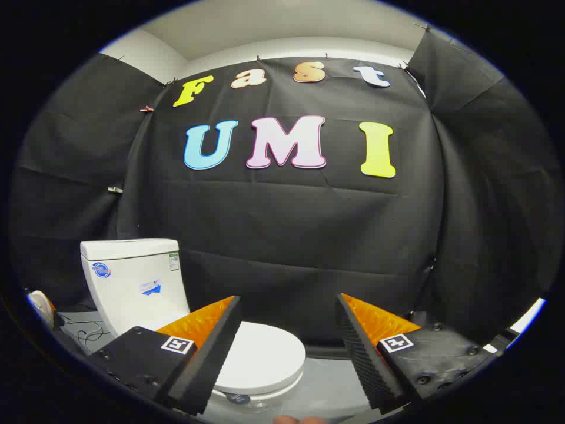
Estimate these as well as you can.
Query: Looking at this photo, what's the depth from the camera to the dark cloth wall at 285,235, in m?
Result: 0.764 m from the camera.
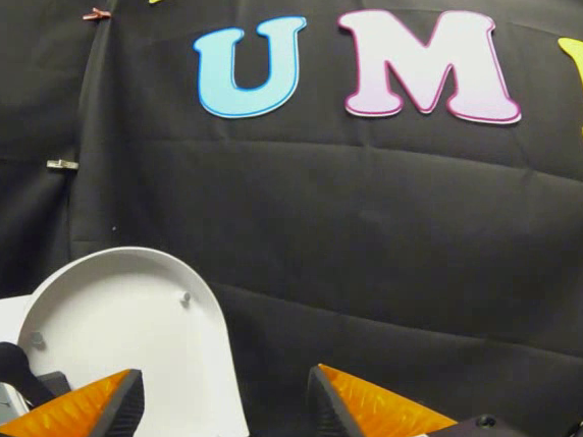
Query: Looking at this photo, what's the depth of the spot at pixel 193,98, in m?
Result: 0.859 m from the camera.
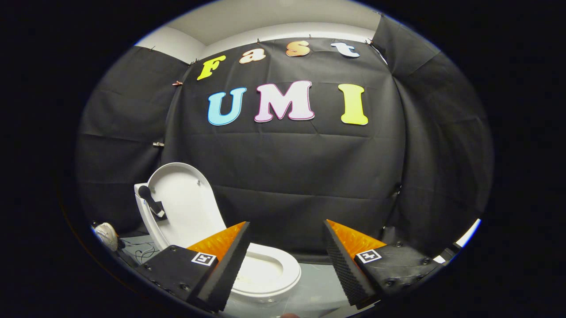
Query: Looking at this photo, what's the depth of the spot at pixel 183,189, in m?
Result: 0.458 m from the camera.
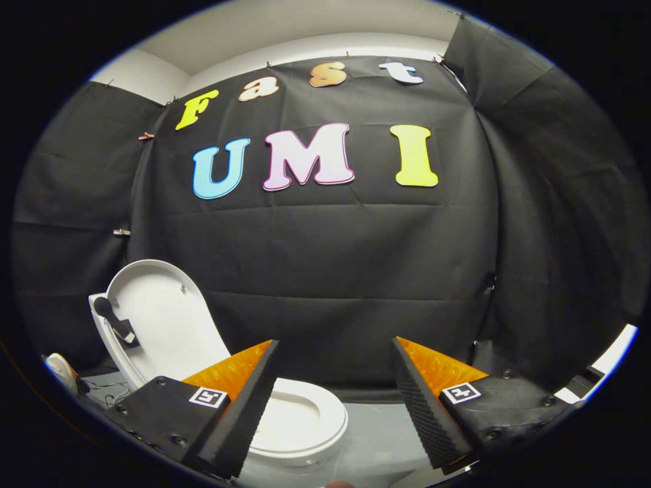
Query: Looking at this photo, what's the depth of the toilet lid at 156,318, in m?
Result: 0.410 m from the camera.
